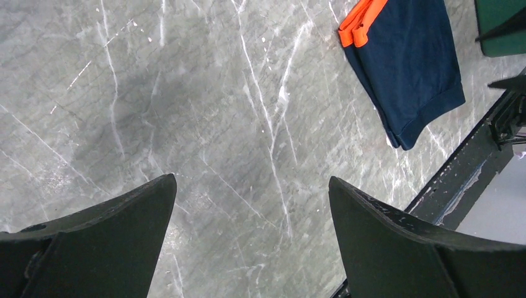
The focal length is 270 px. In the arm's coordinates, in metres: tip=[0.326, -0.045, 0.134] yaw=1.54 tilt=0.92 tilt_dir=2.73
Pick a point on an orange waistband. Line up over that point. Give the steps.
Orange waistband: at (355, 26)
Spot straight below the gripper: (200, 161)
Offset right in the picture ≈ 0.178 m
Offset up in the picture ≈ 0.156 m
Picture right, in the arm's axes = (cos(yaw), sin(yaw)) = (cos(1.54), sin(1.54)) = (0.031, 1.000)
Picture up, in the arm's axes = (-sin(yaw), cos(yaw)) = (-1.000, 0.031)
Move = offset right × picture right + offset up × picture up = 0.178 × (0.031, 1.000) + 0.156 × (-1.000, 0.031) = (-0.150, 0.183) m
Target = tip + move = (0.326, -0.045) + (-0.150, 0.183) = (0.176, 0.138) m
Distance to move = √((-0.150)² + 0.183²) = 0.237 m
Lined up already (within 0.02 m)? 0.237 ≥ 0.02, so no
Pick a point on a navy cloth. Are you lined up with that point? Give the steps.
Navy cloth: at (404, 64)
Spot straight below the gripper: (200, 161)
Offset right in the picture ≈ 0.280 m
Offset up in the picture ≈ 0.126 m
Picture right, in the arm's axes = (cos(yaw), sin(yaw)) = (cos(1.54), sin(1.54)) = (0.031, 1.000)
Picture up, in the arm's axes = (-sin(yaw), cos(yaw)) = (-1.000, 0.031)
Move = offset right × picture right + offset up × picture up = 0.280 × (0.031, 1.000) + 0.126 × (-1.000, 0.031) = (-0.117, 0.284) m
Target = tip + move = (0.326, -0.045) + (-0.117, 0.284) = (0.209, 0.239) m
Distance to move = √((-0.117)² + 0.284²) = 0.307 m
Lined up (within 0.02 m)? 0.307 ≥ 0.02, so no
